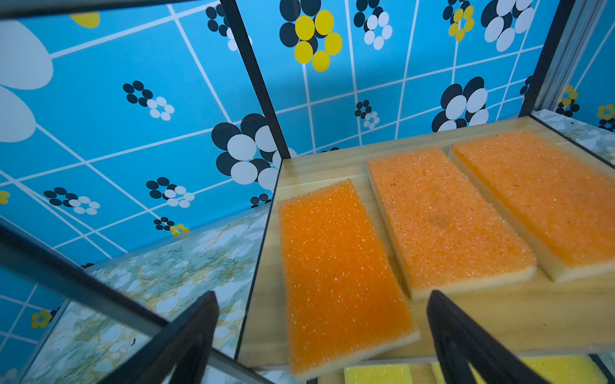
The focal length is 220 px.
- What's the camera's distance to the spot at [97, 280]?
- 62 mm
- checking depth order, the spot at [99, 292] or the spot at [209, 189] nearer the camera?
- the spot at [99, 292]
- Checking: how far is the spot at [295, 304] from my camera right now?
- 126 mm
